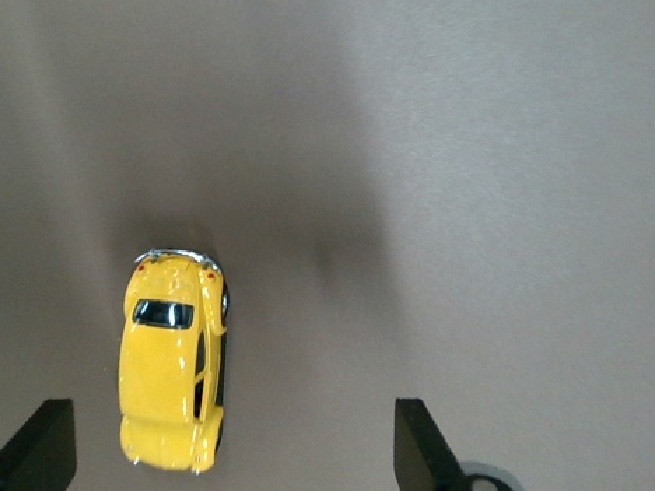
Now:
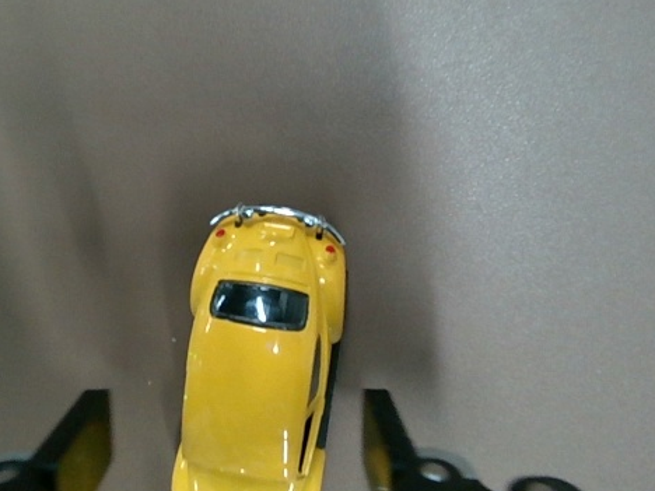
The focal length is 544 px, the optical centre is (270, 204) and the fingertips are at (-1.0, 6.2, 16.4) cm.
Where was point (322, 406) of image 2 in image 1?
[213, 374]
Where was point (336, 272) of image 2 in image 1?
[215, 290]
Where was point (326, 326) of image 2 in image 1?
[208, 324]
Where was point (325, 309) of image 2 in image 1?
[207, 314]
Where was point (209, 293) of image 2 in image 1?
[133, 308]
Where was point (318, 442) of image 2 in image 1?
[214, 398]
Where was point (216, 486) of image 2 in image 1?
[147, 434]
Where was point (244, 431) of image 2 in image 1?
[158, 396]
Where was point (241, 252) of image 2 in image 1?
[154, 280]
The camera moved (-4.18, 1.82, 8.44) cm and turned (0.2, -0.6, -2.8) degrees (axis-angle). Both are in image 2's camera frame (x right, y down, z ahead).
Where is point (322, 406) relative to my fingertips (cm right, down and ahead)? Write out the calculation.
Same point in image 1: (213, 374)
Lens distortion: small
Corrected for the turn = (213, 374) rotated by (-0.2, 0.6, 2.8) degrees = (210, 373)
Disparity in x = 210 - 322 = -112 px
Pixels from centre = 210 - 270 = -60 px
Depth = (focal length * move right - pixels from centre * move ahead) / disparity = (544 * (-4.18) - (-60) * 8.44) / (-112) = (-2273.92 - (-506.4)) / (-112) = -1767.52 / (-112) = 15.8 cm
Right of the camera = (x - centre x) * depth / focal length = (322 - 270) * 15.8 / 544 = 1.5 cm
Down from the camera = (y - centre y) * depth / focal length = (406 - 204) * 15.8 / 544 = 5.9 cm
From the fingertips = (right, down, depth) - fingertips = (1.5, 5.9, 15.8) - (-1.0, 6.2, 16.4) = (2.5, -0.3, -0.6) cm
Is that point where the fingertips would close? maybe
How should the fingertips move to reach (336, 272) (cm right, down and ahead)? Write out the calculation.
Same point in image 1: (215, 290)
Lens distortion: small
Corrected for the turn = (215, 290) rotated by (-0.2, 0.6, 2.8) degrees = (217, 289)
Disparity in x = 217 - 336 = -119 px
Pixels from centre = 217 - 270 = -53 px
Depth = (focal length * move right - pixels from centre * move ahead) / disparity = (544 * (-4.18) - (-53) * 8.44) / (-119) = (-2273.92 - (-447.32)) / (-119) = -1826.6 / (-119) = 15.3 cm
Right of the camera = (x - centre x) * depth / focal length = (336 - 270) * 15.3 / 544 = 1.9 cm
Down from the camera = (y - centre y) * depth / focal length = (272 - 204) * 15.3 / 544 = 1.9 cm
From the fingertips = (right, down, depth) - fingertips = (1.9, 1.9, 15.3) - (-1.0, 6.2, 16.4) = (2.9, -4.3, -1.1) cm
Is that point where the fingertips would close? no
